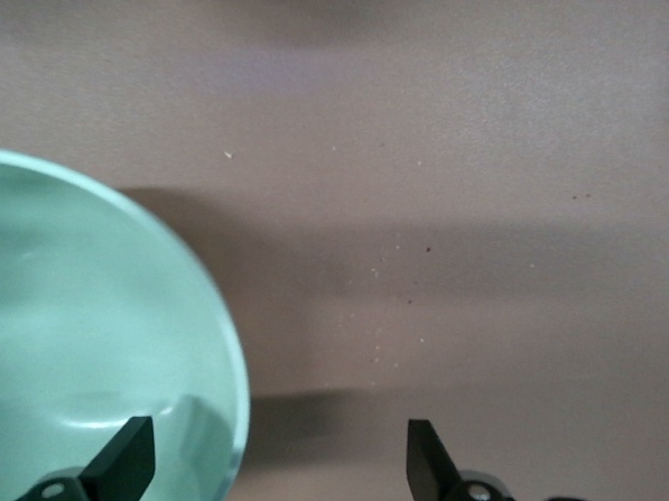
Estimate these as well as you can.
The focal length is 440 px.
Laterally, the green bowl at 90,322 lies away from the gripper tips by 0.07 m to the left.
Aiming the end effector at the green bowl at 90,322 requires, in the camera image, a move up.
